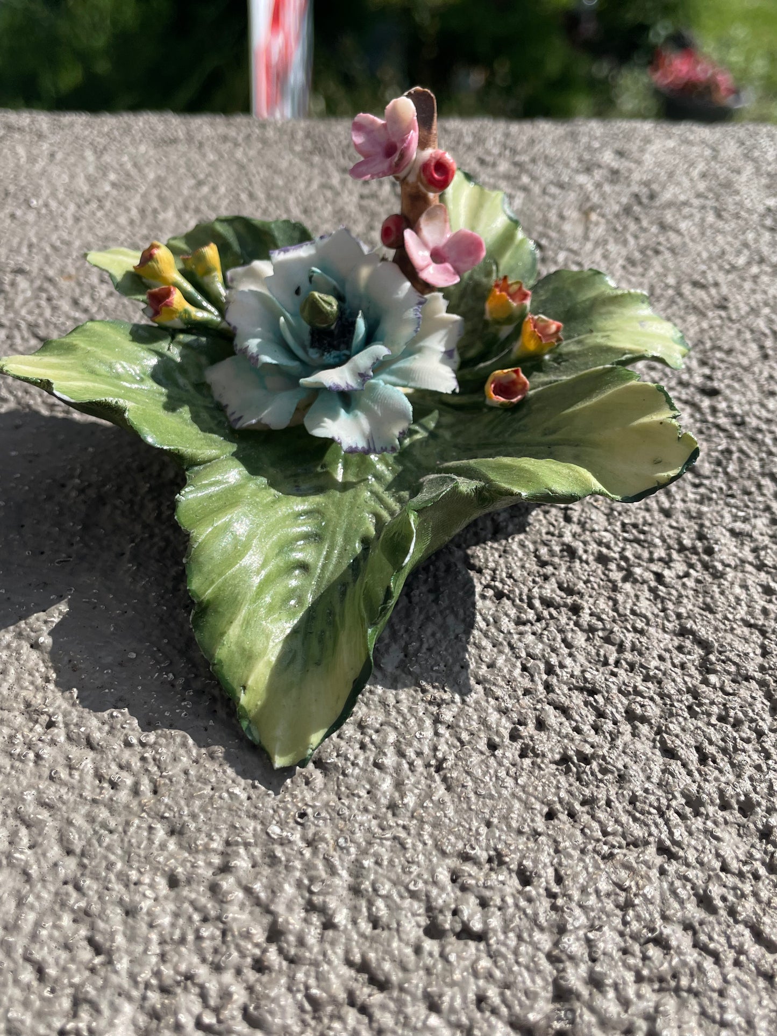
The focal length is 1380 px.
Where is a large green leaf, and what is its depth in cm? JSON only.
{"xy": [587, 331], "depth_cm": 30.9}
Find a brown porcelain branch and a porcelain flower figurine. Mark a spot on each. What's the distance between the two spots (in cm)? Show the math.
Brown porcelain branch: at (412, 184), depth: about 28.8 cm
Porcelain flower figurine: at (333, 344), depth: about 28.8 cm
Gap in the image plane: about 3.7 cm
Depth gap = 28.8 - 28.8 = 0.0 cm
Straight-line distance = sqrt(gap in the image plane^2 + depth gap^2) = sqrt(3.7^2 + 0.0^2) = 3.7 cm
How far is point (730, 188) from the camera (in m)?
0.426
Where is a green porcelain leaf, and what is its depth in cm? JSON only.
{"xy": [221, 232], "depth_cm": 31.7}
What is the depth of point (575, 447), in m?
0.278
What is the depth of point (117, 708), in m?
0.277
